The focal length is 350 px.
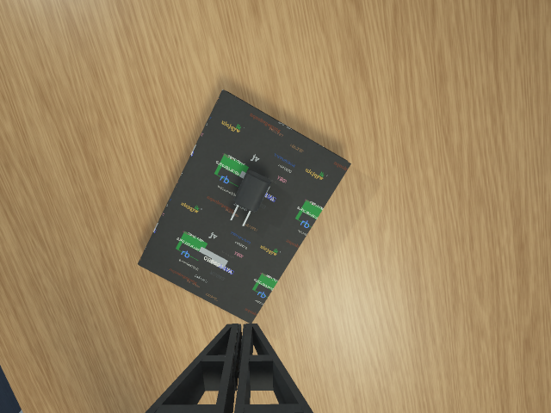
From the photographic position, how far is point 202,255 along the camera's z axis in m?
0.35

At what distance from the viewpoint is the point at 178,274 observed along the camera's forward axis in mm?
360

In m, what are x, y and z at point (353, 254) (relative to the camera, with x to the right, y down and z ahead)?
(0.082, 0.050, 0.365)

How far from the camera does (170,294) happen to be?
0.39 m

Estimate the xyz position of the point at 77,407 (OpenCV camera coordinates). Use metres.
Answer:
(-0.251, 0.255, 0.439)

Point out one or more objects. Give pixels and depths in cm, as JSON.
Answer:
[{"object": "book", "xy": [207, 207], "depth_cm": 34.0}, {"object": "charger", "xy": [251, 192], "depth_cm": 31.5}]

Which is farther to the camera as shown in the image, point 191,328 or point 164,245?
point 191,328

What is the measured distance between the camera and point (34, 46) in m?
0.33

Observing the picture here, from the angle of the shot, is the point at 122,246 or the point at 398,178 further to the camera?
the point at 122,246

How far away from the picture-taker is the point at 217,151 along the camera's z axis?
32.5 centimetres

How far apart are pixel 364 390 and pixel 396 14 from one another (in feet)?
1.31

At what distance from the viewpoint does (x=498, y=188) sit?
1.111ft

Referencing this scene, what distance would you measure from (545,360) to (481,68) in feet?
1.06

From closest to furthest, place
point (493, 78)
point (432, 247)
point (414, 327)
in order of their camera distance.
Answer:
point (493, 78), point (432, 247), point (414, 327)

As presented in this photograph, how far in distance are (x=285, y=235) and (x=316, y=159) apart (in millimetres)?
80

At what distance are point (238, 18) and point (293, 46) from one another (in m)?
0.06

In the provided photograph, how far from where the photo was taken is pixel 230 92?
33.1 cm

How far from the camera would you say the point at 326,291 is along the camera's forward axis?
378mm
